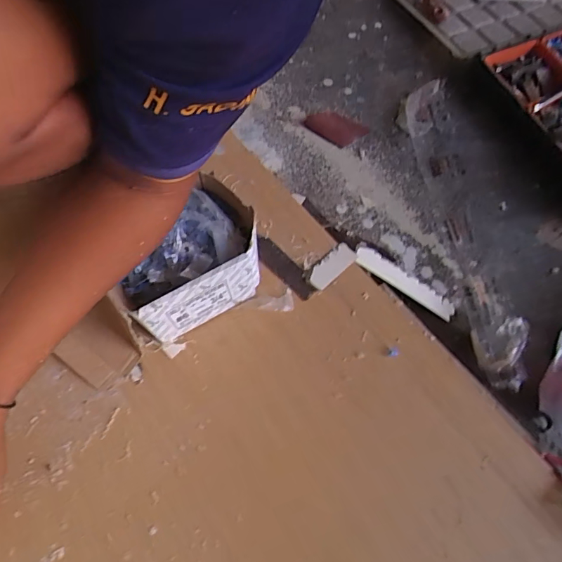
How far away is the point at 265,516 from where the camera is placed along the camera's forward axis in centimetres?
41.5

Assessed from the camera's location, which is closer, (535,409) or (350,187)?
(535,409)

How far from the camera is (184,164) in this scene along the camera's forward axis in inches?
12.39

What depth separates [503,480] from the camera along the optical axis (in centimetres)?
43.3

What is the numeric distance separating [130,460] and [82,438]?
5.4 cm

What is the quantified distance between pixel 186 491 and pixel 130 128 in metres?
0.329

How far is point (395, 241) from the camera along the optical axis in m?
0.614

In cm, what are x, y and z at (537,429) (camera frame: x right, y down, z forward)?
(28.2, 16.3, 48.4)

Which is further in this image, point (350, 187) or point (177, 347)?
point (350, 187)

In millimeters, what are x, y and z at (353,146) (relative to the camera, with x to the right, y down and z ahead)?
(112, -209, 682)

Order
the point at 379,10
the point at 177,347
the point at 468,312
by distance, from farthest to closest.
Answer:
the point at 379,10 > the point at 468,312 > the point at 177,347

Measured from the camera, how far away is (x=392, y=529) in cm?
41.0

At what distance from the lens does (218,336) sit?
1.583ft

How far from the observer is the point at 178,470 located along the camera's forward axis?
426 mm

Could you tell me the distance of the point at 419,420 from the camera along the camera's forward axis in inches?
17.93

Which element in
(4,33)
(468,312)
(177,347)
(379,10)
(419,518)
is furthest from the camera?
(379,10)

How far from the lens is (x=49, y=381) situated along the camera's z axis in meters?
0.458

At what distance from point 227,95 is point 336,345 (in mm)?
303

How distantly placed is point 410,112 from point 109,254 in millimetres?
535

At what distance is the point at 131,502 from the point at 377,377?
0.896ft

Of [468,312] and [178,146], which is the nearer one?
[178,146]

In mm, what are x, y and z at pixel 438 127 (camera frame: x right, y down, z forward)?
(248, -242, 692)

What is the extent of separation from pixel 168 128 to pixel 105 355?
0.290m
